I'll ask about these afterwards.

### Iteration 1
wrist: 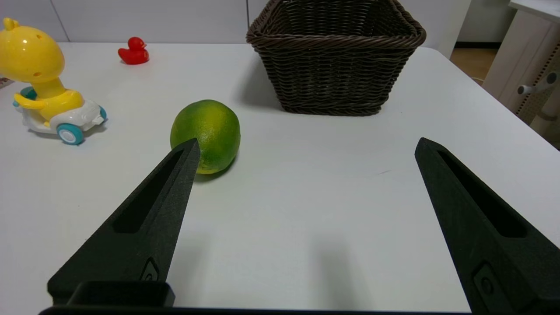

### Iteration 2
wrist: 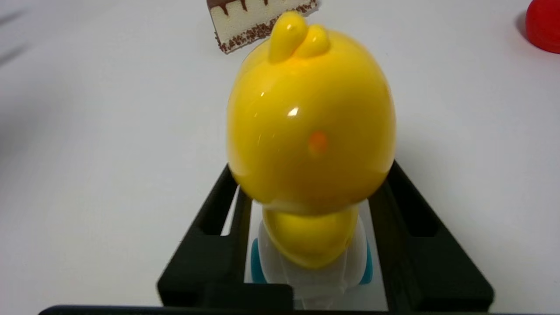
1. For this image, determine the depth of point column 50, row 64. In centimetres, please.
32.0 centimetres
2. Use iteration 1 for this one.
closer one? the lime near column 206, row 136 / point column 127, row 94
The lime near column 206, row 136
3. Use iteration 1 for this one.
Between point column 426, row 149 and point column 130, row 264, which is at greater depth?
Point column 426, row 149
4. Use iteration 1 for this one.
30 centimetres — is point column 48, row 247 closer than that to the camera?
Yes
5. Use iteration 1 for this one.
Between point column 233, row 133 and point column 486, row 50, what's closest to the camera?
Point column 233, row 133
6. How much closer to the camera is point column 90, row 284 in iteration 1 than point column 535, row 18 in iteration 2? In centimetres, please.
14.6 centimetres
